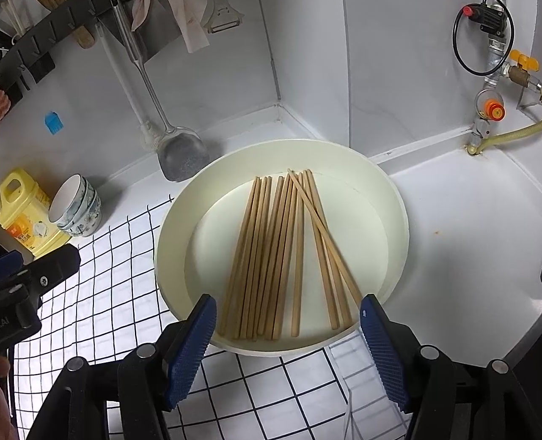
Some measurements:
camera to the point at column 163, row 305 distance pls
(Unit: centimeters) About 32.8 centimeters from the camera.
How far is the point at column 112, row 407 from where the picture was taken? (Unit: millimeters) Roughly 241 millimeters.
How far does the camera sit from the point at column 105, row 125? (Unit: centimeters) 42.2 centimeters, roughly.
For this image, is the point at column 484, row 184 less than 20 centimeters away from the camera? no
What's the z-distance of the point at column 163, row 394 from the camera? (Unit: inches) It's about 2.4 inches away.
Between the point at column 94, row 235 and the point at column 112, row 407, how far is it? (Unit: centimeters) That's roughly 32.2 centimeters.
